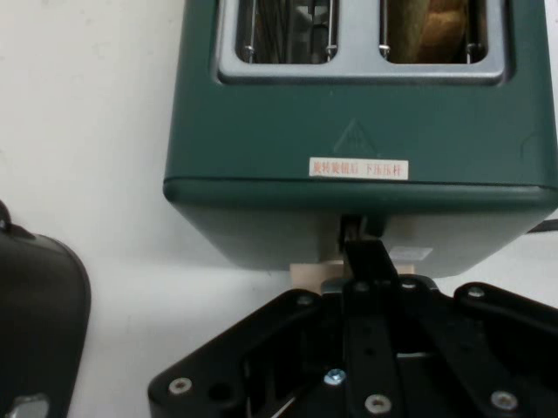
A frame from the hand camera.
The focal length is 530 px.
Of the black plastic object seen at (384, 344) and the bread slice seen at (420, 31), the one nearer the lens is the black plastic object.
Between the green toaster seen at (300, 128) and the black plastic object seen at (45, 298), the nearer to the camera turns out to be the green toaster.
